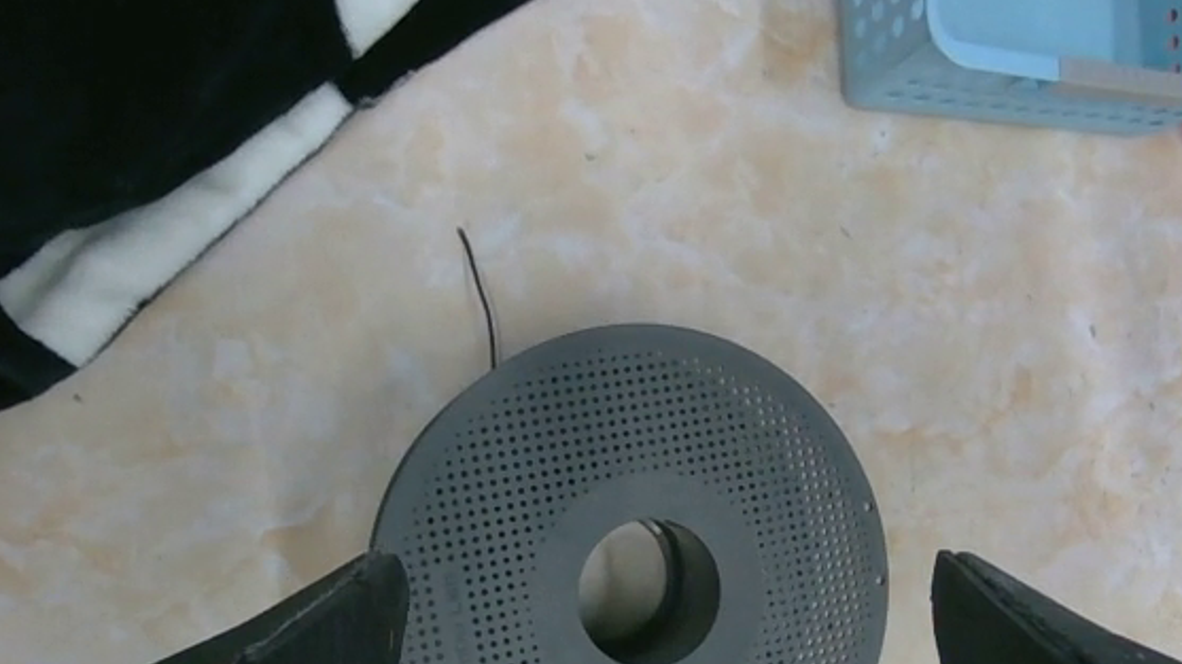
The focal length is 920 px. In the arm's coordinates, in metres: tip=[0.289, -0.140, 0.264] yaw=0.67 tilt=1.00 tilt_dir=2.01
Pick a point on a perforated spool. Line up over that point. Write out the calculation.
Perforated spool: pixel (752, 465)
Spot straight below the gripper: (498, 540)
Gap right in the image ~ 0.096 m
Gap up in the image ~ 0.028 m
Image right, in the arm's axes = (cos(yaw), sin(yaw)) = (cos(0.67), sin(0.67)) = (0.784, 0.621)
Image up, in the arm's axes = (-sin(yaw), cos(yaw)) = (-0.621, 0.784)
Move = gap right * image right + gap up * image up = 0.096 * (0.784, 0.621) + 0.028 * (-0.621, 0.784) = (0.058, 0.082) m
New position = tip + move = (0.289, -0.140) + (0.058, 0.082) = (0.347, -0.058) m
Length of the move = sqrt(0.058**2 + 0.082**2) = 0.100 m
Lined up before moving (within 0.02 m)? 0.100 >= 0.02, so no
